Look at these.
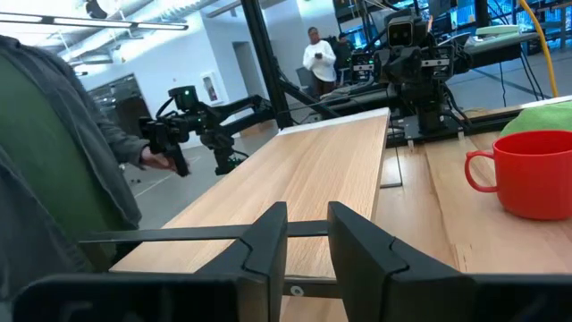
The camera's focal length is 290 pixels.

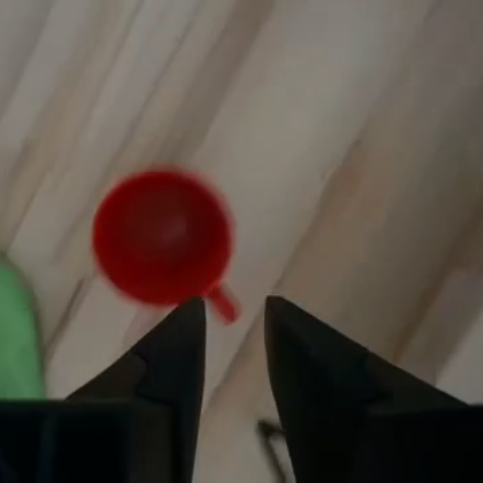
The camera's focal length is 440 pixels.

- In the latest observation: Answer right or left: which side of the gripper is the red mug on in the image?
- Left
